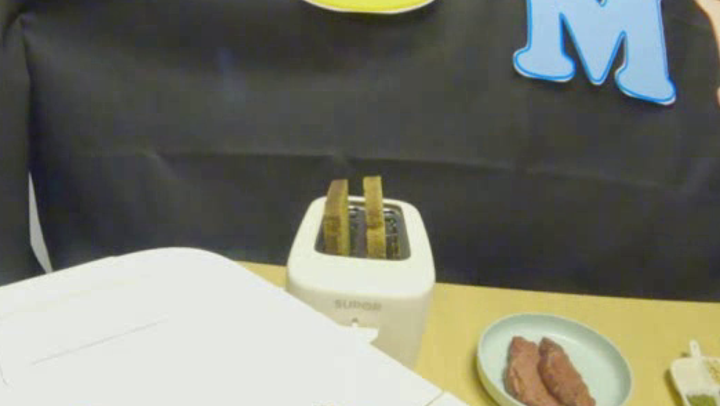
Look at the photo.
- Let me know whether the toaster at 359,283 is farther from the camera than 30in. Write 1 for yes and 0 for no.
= 0
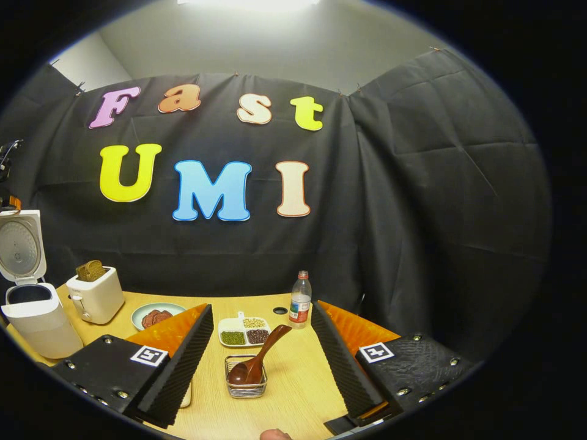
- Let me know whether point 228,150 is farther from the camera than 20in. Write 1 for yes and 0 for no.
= 1
